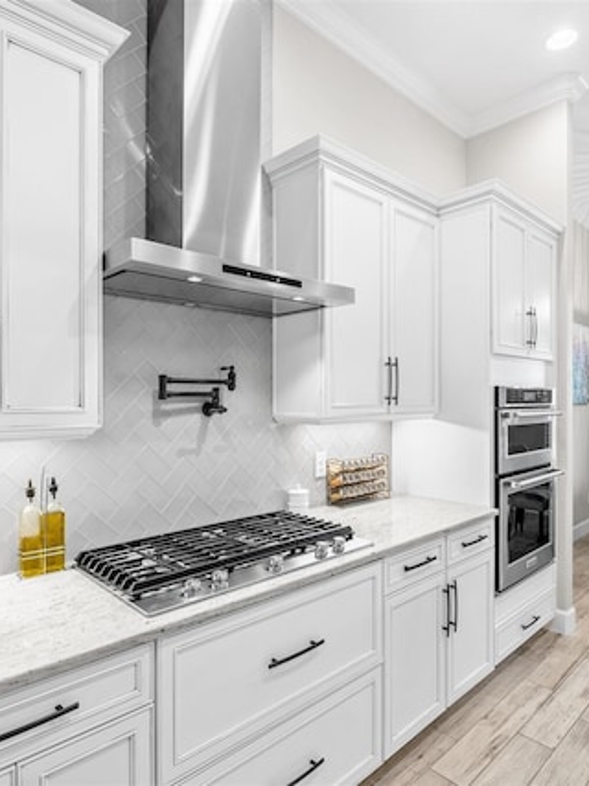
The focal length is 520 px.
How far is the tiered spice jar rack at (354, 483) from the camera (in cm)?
269.5
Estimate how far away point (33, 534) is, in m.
1.612
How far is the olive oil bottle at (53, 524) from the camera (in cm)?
165.0
